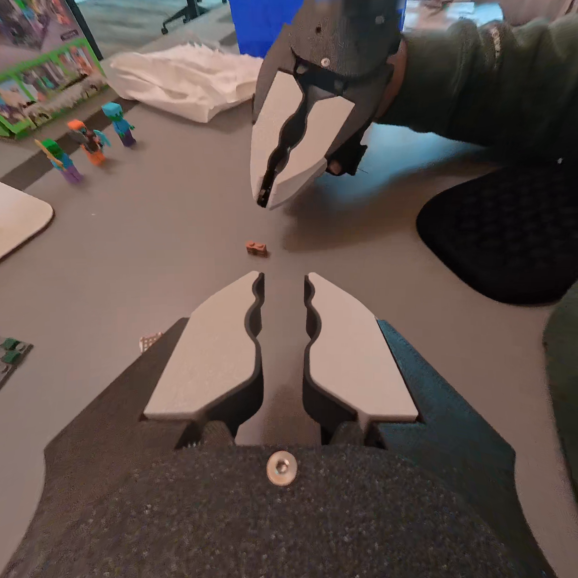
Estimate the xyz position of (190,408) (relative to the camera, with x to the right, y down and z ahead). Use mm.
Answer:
(-25, 30, 62)

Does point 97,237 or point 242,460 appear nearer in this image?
point 242,460

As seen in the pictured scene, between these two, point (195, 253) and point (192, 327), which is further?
point (195, 253)

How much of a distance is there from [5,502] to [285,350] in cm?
17.8

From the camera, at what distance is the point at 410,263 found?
222 mm

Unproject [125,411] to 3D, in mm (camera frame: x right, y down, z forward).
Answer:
(-40, 30, 61)

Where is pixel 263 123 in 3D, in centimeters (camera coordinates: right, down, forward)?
(-1.9, -12.3, 19.3)

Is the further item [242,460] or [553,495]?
[553,495]

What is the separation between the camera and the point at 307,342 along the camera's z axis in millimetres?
185

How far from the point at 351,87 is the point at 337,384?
0.204m

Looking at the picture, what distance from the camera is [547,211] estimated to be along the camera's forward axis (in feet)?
0.735

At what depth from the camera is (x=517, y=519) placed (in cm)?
4.6

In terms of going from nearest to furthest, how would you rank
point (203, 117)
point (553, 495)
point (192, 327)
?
point (192, 327)
point (553, 495)
point (203, 117)

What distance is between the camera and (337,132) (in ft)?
0.604

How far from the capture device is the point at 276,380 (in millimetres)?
171

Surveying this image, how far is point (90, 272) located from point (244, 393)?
23.0cm

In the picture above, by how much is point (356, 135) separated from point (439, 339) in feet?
0.524

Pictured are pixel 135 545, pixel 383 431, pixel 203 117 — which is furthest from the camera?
pixel 203 117

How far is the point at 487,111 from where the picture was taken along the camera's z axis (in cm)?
24.1

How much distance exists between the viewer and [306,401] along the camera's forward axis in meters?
0.075

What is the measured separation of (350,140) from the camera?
0.614 feet

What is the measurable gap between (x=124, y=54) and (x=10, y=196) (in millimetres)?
293

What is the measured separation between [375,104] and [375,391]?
194mm
